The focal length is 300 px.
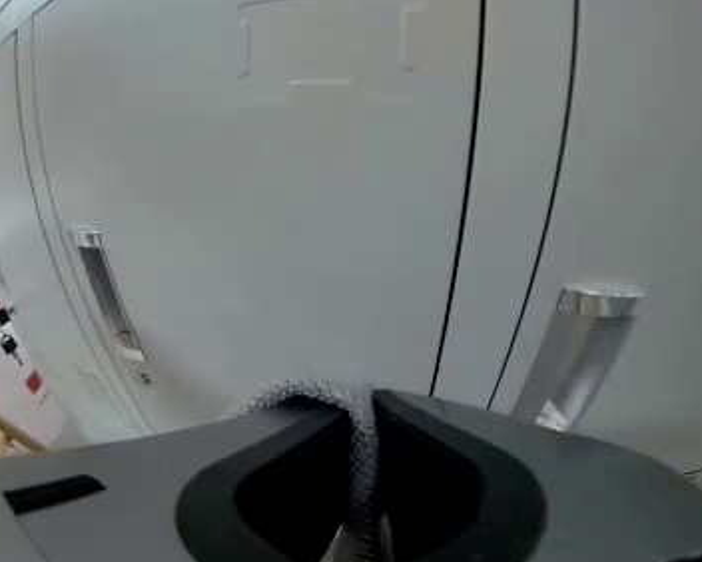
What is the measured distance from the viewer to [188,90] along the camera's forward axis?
0.10 meters

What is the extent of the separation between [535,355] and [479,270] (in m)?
0.06

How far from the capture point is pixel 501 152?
0.285 ft

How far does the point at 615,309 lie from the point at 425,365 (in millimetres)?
90

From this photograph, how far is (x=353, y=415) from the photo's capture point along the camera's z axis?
96mm

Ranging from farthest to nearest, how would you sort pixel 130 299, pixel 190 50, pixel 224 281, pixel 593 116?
1. pixel 130 299
2. pixel 224 281
3. pixel 190 50
4. pixel 593 116

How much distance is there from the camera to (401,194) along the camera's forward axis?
4.07 inches

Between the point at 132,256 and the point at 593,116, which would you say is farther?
the point at 132,256

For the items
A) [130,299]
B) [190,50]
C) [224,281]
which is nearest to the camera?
[190,50]

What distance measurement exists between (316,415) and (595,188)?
4.80 inches

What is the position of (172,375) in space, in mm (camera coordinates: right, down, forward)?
(-134, 74, 212)

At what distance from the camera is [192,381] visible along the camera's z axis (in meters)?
0.21

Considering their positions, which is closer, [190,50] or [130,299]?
[190,50]

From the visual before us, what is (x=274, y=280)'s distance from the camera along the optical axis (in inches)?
5.44

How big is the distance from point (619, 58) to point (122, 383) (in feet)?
1.32

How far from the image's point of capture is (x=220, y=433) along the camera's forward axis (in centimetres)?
7.9

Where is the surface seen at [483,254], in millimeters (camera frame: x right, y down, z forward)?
(50, -9, 107)

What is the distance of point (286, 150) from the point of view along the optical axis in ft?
0.35

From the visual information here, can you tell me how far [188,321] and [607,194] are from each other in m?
0.21

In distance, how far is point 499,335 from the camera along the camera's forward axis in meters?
0.12

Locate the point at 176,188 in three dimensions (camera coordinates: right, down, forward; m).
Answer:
(-0.082, -0.041, 0.127)

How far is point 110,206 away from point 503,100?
0.20 meters
